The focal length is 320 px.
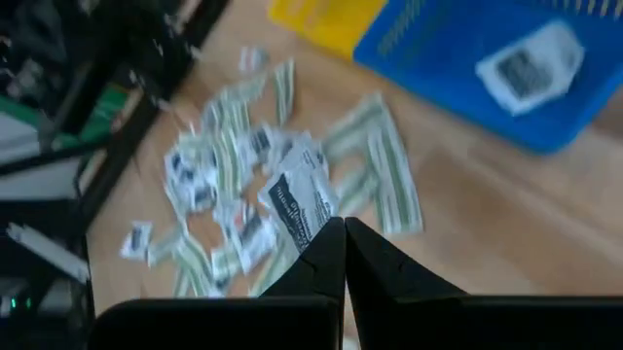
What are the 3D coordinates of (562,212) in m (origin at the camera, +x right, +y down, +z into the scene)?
(0.142, 0.022, 0.181)

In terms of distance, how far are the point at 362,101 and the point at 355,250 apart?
9.15 inches

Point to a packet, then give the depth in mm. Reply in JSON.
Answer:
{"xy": [531, 66], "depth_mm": 206}

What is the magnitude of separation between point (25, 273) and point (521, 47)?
0.91 metres

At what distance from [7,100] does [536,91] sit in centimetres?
49.5

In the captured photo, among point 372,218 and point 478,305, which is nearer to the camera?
point 478,305

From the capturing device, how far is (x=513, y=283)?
0.606ft

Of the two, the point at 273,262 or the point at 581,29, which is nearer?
the point at 581,29

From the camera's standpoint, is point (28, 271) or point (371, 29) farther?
point (28, 271)

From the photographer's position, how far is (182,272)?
1.240ft

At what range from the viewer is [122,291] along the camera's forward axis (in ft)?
1.49

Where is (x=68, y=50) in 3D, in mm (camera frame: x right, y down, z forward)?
(-251, -126, 314)

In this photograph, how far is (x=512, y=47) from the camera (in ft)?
0.72

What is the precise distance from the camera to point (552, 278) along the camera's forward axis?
0.17 metres

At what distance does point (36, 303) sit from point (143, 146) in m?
0.41

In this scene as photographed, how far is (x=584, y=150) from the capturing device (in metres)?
0.18

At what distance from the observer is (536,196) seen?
191 mm

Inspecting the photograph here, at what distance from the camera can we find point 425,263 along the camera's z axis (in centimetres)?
21.8
